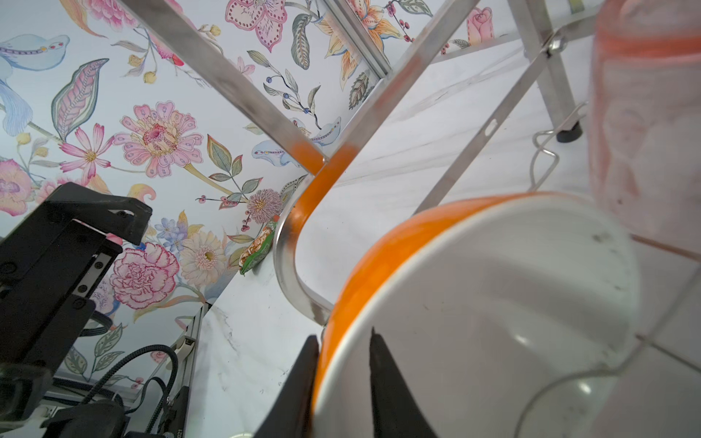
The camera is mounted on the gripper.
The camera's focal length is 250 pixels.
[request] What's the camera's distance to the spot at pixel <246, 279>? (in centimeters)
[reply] approximately 53.0cm
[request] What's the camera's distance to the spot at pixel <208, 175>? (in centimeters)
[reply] approximately 57.5cm
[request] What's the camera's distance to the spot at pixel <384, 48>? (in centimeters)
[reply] approximately 59.3cm
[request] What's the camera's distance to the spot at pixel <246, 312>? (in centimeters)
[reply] approximately 44.5cm
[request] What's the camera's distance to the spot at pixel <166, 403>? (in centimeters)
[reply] approximately 42.7cm
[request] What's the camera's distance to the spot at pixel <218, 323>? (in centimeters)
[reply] approximately 51.1cm
